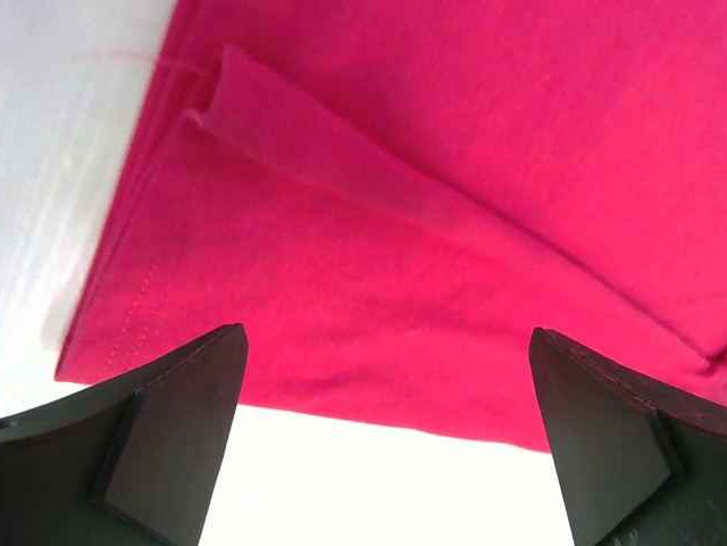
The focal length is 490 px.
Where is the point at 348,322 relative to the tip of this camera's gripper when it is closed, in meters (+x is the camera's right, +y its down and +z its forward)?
(-0.013, 0.003, 0.067)

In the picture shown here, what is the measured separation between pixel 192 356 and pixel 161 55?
9.2 cm

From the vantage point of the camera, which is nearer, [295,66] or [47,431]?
[47,431]

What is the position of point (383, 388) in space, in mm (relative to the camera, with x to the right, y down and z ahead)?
(10, 57, 242)

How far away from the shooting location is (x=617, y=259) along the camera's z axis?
0.258 meters

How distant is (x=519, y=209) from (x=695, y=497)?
168mm

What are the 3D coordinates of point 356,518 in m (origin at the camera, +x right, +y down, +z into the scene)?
(-0.004, 0.144, 0.288)

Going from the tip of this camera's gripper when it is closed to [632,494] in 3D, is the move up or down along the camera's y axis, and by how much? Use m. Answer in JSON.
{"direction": "down", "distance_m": 0.020}

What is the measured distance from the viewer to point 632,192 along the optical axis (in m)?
0.238

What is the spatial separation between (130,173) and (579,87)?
176 millimetres

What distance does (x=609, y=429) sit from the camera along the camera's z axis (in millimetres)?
91

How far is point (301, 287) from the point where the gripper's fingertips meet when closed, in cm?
6.1

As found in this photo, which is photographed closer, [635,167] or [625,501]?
[625,501]

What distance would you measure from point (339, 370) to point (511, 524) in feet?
0.759

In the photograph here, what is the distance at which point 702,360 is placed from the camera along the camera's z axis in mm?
330

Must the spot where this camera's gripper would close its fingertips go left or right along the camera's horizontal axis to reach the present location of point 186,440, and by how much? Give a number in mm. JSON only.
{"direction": "left", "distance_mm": 45}

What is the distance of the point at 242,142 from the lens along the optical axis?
15.5 cm

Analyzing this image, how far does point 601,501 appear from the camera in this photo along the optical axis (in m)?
0.096

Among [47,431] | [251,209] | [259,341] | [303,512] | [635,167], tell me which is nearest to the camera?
[47,431]

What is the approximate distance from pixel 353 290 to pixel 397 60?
0.092 metres

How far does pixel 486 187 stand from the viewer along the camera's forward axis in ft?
0.681

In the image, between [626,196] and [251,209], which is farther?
[626,196]

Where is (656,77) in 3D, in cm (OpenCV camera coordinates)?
(13.1, -8.7, 21.0)

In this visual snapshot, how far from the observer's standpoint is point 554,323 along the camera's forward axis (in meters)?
0.264

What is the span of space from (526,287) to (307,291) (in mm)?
112

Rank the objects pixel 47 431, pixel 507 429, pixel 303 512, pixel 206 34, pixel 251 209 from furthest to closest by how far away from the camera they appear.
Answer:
pixel 507 429
pixel 303 512
pixel 251 209
pixel 206 34
pixel 47 431

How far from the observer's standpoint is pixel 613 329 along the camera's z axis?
0.283m
